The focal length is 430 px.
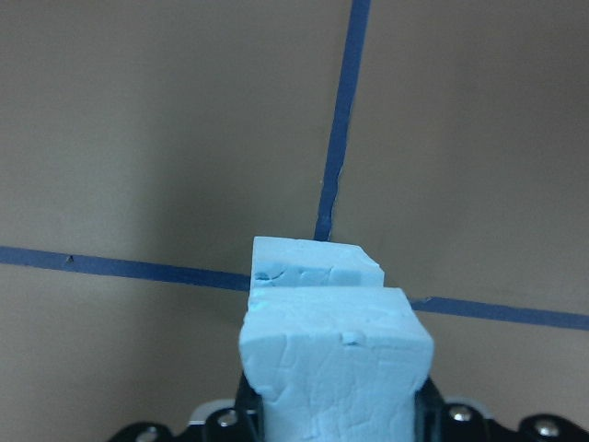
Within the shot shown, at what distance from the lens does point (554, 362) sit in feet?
0.879

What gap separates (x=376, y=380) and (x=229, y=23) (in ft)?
0.625

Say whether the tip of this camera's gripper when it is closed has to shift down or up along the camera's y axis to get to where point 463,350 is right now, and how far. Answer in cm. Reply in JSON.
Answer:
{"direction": "down", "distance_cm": 2.1}

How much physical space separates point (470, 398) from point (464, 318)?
0.054 m

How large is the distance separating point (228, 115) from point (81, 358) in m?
0.165

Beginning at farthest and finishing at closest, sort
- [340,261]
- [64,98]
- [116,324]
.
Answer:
[116,324] → [64,98] → [340,261]

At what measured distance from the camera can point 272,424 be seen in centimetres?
12.9

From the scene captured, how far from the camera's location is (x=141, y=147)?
0.763 ft

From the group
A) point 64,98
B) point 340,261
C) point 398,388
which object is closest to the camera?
point 398,388

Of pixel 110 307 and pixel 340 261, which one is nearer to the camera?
pixel 340 261

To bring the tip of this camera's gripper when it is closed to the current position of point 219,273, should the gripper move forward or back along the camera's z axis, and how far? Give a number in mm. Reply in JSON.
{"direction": "forward", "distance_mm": 86}

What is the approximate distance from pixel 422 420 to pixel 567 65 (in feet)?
0.729

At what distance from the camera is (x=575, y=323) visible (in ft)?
0.868

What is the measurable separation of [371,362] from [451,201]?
147 mm

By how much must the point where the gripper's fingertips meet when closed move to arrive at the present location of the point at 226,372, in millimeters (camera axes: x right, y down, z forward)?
(-54, 32, 96)

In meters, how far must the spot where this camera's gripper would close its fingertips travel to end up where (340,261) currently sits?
0.059

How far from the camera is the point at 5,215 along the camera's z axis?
0.767ft

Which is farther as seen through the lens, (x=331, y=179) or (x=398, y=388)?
(x=331, y=179)

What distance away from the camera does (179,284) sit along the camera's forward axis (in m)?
0.246

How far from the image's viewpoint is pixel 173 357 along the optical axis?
0.829ft

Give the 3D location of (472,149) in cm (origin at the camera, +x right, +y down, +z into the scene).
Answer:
(10.0, -4.2, 24.4)

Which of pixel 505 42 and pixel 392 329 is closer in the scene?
pixel 392 329

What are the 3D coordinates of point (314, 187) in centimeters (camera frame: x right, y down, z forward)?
(1.0, -2.0, 24.2)

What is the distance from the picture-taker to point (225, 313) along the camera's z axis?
0.820ft

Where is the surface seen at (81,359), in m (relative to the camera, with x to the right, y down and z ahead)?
(-0.126, 0.080, 0.249)

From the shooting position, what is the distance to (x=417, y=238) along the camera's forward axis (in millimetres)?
250

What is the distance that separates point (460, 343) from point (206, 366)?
0.508ft
